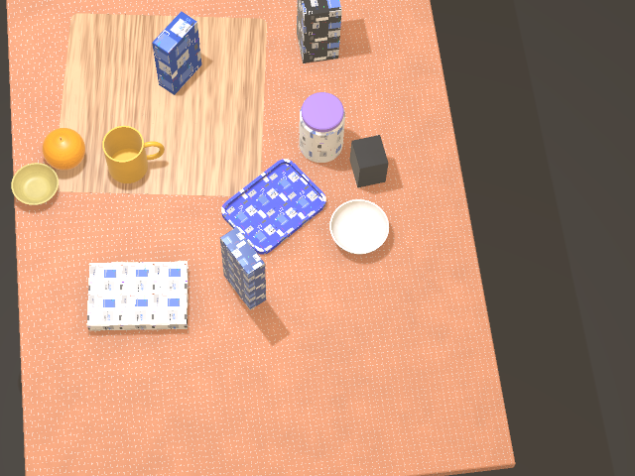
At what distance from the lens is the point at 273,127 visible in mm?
2759

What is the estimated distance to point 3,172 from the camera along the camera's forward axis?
3.589 meters

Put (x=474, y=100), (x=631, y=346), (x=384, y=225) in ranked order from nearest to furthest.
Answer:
(x=384, y=225) → (x=631, y=346) → (x=474, y=100)

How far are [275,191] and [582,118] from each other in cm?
129.3

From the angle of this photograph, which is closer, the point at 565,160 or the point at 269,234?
the point at 269,234

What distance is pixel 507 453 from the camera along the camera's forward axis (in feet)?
8.207

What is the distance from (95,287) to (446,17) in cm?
161.2

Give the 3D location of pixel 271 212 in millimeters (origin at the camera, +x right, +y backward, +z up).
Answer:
(-90, -2680, 49)

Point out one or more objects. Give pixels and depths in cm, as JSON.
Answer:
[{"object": "jar", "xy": [321, 127], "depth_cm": 260.2}, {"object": "tray", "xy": [274, 205], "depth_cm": 268.6}]

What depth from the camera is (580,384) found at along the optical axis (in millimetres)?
3394

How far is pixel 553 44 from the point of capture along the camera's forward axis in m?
3.785

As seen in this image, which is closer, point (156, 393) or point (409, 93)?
point (156, 393)

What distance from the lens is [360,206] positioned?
2674 mm

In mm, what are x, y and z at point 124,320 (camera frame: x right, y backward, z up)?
(-358, -2558, -154)

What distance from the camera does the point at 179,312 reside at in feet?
8.421

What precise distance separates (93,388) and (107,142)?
47.7 centimetres

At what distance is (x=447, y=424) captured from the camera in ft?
8.269

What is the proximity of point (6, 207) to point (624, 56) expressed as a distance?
170.8cm
